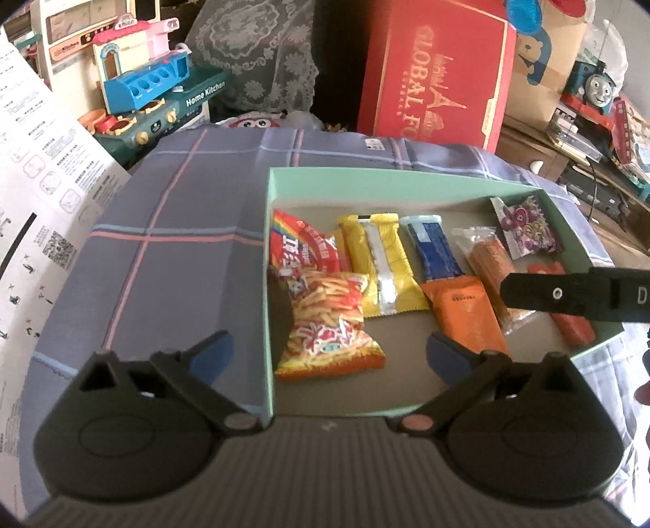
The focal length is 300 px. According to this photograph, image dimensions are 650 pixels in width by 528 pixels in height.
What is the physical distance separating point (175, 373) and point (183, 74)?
3.072 ft

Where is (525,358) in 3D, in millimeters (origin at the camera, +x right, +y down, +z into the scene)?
(197, 97, 245)

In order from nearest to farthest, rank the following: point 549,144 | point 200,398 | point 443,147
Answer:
point 200,398
point 443,147
point 549,144

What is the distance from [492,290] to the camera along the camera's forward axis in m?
0.267

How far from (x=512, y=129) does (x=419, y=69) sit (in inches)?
12.87

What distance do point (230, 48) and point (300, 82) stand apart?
0.276 m

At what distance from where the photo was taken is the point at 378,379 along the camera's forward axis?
22.6 cm

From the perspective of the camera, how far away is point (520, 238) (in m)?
0.311

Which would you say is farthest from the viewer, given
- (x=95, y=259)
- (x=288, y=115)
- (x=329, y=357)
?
(x=288, y=115)

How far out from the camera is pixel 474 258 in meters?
0.295

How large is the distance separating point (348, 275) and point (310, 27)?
84.3 cm

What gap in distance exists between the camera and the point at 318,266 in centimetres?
26.4

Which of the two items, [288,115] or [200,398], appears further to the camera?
[288,115]

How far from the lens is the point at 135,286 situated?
10.05 inches

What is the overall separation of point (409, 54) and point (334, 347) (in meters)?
0.614

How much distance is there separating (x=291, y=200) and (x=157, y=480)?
306 millimetres

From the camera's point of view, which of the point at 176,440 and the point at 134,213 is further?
the point at 134,213

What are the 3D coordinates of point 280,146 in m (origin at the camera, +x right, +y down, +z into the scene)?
(-0.070, -0.167, 0.417)

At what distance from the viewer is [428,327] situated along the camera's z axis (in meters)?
0.258

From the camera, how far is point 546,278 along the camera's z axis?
0.127 meters

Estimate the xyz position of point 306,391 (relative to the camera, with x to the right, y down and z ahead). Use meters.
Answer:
(-0.017, 0.099, 0.214)

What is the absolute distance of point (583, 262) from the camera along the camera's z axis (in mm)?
281

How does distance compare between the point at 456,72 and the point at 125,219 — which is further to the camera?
the point at 456,72
